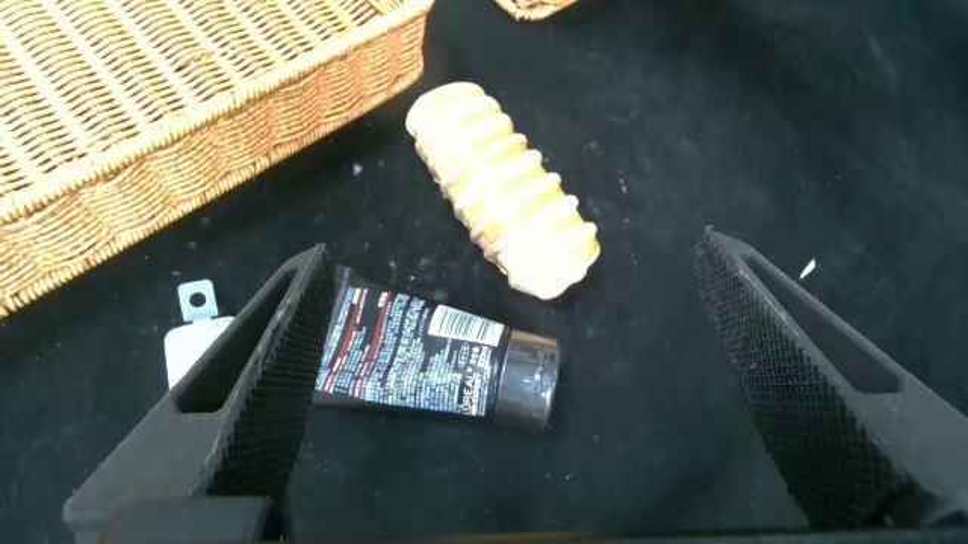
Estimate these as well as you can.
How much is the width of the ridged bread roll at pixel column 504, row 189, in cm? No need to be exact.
6 cm

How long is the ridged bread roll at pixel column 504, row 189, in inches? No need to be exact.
6 in

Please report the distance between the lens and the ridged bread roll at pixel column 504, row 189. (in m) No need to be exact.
0.28 m

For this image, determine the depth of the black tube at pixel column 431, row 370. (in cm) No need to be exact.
24 cm

